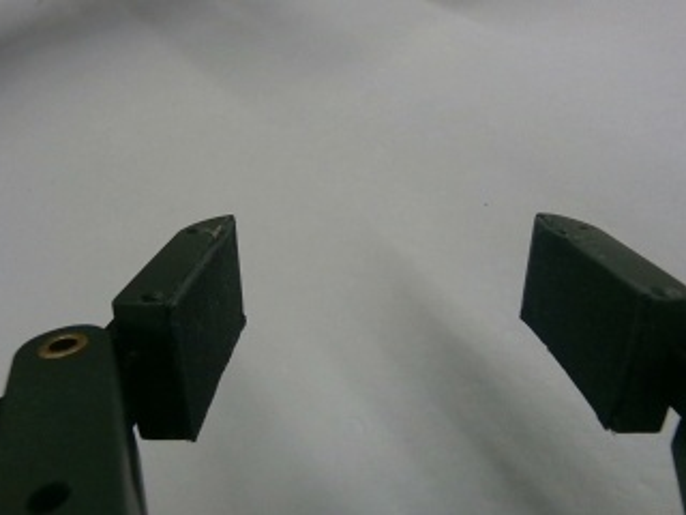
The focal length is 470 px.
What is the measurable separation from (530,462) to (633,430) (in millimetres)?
47

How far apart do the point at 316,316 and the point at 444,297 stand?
4.3 cm

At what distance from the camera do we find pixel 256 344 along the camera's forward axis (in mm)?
156

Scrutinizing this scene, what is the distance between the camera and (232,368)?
0.153 meters

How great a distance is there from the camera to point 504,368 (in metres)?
0.131

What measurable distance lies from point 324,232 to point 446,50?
4.45 inches

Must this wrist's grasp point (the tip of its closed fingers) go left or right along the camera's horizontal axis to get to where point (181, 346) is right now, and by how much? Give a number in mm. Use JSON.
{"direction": "left", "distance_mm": 36}

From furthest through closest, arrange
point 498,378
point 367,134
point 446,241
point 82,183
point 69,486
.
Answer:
point 82,183
point 367,134
point 446,241
point 498,378
point 69,486

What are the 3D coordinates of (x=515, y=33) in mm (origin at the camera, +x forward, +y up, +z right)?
(214, 104, 80)

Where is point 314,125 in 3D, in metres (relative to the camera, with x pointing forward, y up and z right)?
(0.210, 0.059, -0.013)

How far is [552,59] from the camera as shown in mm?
198

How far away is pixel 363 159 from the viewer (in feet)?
0.628

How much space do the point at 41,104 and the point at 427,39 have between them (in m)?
0.230

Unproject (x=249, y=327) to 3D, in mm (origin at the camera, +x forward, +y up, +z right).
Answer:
(160, -24, -32)

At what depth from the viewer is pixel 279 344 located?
0.153 meters

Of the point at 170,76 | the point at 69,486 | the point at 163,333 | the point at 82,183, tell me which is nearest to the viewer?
the point at 69,486

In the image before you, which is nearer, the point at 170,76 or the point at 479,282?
the point at 479,282

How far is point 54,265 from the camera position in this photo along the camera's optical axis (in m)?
0.202

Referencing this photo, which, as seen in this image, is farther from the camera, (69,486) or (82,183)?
(82,183)

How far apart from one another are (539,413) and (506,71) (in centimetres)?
14.6

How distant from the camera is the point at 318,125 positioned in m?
0.210

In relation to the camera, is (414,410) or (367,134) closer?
(414,410)

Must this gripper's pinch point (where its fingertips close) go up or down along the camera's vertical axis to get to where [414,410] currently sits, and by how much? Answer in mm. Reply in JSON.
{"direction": "down", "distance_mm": 35}

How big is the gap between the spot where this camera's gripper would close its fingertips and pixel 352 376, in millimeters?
41

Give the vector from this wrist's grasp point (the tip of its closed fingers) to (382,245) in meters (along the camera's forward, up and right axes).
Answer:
(0.053, 0.013, 0.003)

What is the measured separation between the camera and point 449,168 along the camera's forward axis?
0.178 metres

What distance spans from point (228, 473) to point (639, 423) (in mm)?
107
